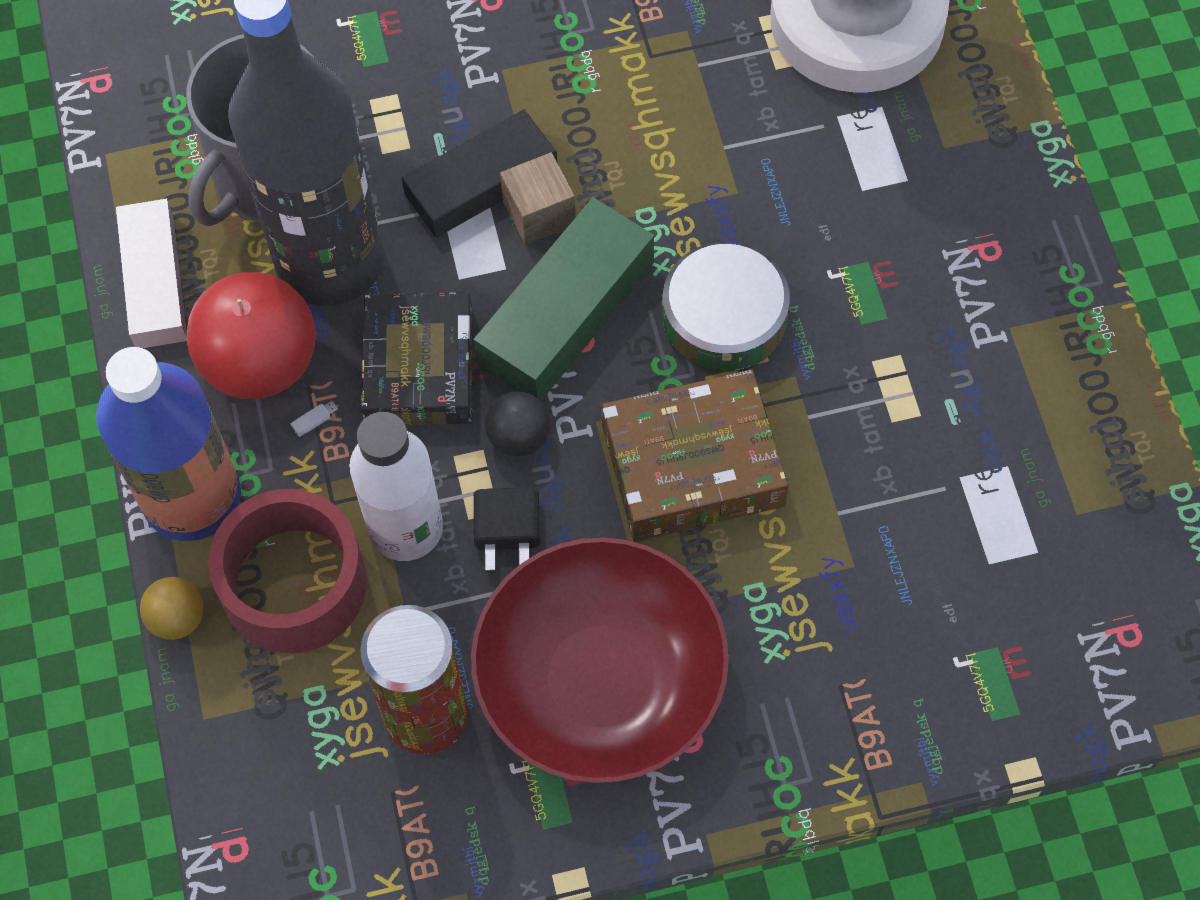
Give me the depth of the can at <415, 678>.
A: 4.1 feet B: 7.7 feet C: 14.4 feet D: 2.2 feet
=> A: 4.1 feet
Tell me the distance between the bottle at <303, 162> and the ball at <517, 424>.
A: 0.7 feet B: 2.5 feet C: 1.1 feet D: 1.6 feet
=> A: 0.7 feet
What is the distance between the camera and the bottle at <303, 162>?
A: 2.3 feet B: 4.4 feet
=> B: 4.4 feet
Report the depth value at the ball at <517, 424>.
A: 4.7 feet B: 7.7 feet
=> A: 4.7 feet
At what distance from the camera does the block at <151, 274> appear?
A: 9.2 feet B: 4.9 feet
=> B: 4.9 feet
How much distance separates the camera from the surface at <547, 623>?
A: 4.6 feet B: 8.6 feet
=> A: 4.6 feet
camera to the surface at <289, 221> distance pls
A: 2.3 feet B: 4.6 feet
=> B: 4.6 feet
Based on this photo, what's the distance between the can at <415, 678> and the block at <151, 274>?
A: 1.3 feet B: 2.8 feet
=> A: 1.3 feet
